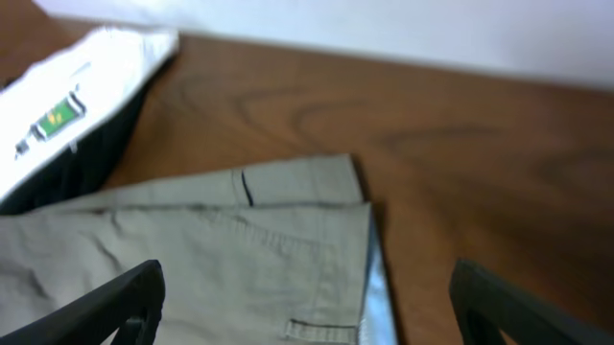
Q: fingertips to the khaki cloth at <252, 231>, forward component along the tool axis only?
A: 16.7 cm
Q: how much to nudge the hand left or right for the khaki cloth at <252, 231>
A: 4.9 cm to the left
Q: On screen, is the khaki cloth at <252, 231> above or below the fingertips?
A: above
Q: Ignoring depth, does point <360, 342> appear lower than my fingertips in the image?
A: yes
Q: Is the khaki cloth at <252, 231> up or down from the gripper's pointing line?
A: down
